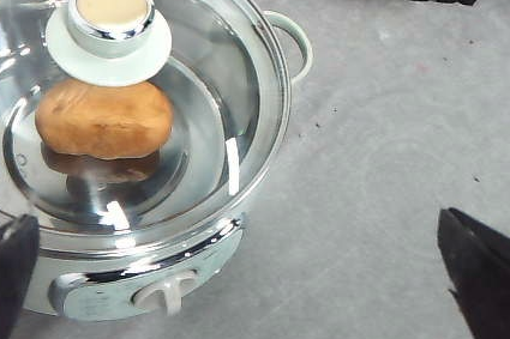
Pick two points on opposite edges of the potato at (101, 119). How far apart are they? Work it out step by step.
Physical size ≈ 9.3 cm
Edge pixels: (35, 116), (171, 123)
Apparent size = √((171 - 35)² + (123 - 116)²) = 136 px
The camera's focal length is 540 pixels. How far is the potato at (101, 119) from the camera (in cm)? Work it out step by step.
Depth = focal length · physical size / apparent size = 540 · 9.3 / 136 = 36.9 cm
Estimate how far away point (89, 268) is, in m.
0.288
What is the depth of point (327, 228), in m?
0.470
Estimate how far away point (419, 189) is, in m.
0.514
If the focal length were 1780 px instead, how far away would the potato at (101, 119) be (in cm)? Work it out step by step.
Depth = focal length · physical size / apparent size = 1780 · 9.3 / 136 = 121.7 cm
